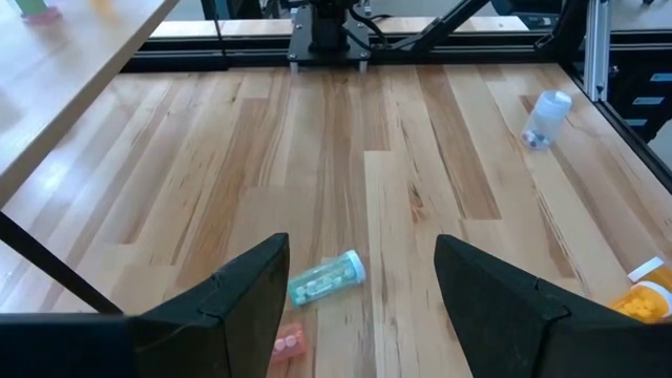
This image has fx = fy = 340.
Input: What's the straight distance from the green bottle at [327, 278] over to point [503, 288]?
Output: About 21 cm.
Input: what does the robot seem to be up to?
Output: it looks like it's getting ready to pick up small bottles from the table.
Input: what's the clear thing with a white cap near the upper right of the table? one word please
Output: bottle
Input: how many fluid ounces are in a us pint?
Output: there are 16 us fluid ounces in a us pint.
Input: Could you estimate how far point [503, 288] is from the camera?
Output: About 7 cm.
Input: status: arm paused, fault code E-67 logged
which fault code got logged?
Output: the fault code logged is E-67.
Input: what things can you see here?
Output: there are several small colored bottles, a wooden tabletop, black gripper fingers and some metal framing.
